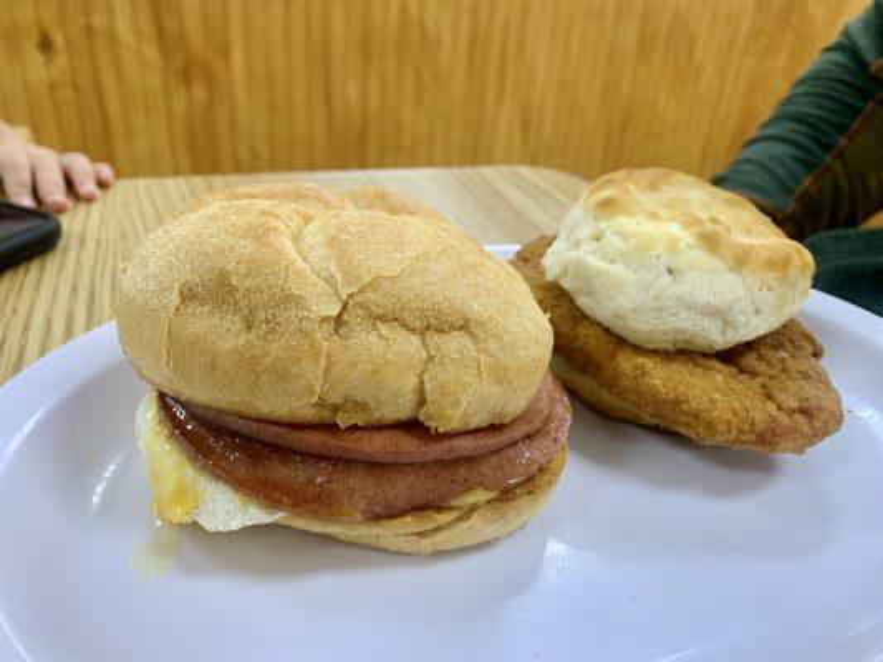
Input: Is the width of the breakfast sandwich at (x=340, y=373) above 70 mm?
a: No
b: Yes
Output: b
